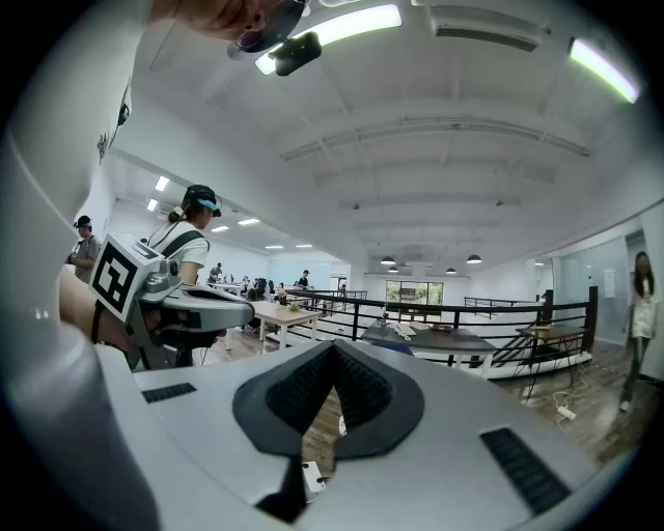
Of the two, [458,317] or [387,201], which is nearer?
[458,317]

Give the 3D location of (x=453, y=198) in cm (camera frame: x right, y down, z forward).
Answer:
(333.6, -182.3, 355.2)

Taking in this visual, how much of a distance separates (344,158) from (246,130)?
1.910 metres

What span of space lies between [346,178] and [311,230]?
150.7cm

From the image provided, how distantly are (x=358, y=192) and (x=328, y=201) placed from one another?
0.903m

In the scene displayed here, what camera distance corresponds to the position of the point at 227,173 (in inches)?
70.35

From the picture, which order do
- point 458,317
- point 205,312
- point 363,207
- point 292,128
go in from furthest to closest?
point 363,207 → point 292,128 → point 458,317 → point 205,312

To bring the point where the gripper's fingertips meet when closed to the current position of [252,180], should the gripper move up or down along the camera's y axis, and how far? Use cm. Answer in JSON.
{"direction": "up", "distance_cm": 138.9}

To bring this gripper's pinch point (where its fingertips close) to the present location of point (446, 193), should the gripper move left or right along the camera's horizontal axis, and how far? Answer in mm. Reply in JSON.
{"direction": "right", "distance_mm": 3029}

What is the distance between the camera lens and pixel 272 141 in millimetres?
2269

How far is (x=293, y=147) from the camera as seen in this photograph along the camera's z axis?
2.392m

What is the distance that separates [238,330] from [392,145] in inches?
192.06

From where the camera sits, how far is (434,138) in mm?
2001

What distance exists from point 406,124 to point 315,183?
8.326ft

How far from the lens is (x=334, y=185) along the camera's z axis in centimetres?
365.0

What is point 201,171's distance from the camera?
146.4 cm

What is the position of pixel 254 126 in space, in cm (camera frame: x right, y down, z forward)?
(-130.1, -227.4, 191.7)

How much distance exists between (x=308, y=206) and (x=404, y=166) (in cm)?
234.5

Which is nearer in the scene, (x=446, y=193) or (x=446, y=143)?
(x=446, y=143)

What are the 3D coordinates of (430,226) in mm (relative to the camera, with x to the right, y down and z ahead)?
(3505, -1367, 5123)

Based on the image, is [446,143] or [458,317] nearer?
[458,317]

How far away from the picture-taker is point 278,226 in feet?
9.587

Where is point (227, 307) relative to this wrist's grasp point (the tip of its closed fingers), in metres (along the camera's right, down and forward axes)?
(-0.118, -0.002, 0.054)

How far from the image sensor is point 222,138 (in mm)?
1568

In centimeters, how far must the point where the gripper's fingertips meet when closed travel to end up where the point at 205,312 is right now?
14.0

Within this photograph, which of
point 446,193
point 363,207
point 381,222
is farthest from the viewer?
point 381,222

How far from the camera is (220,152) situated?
1616mm
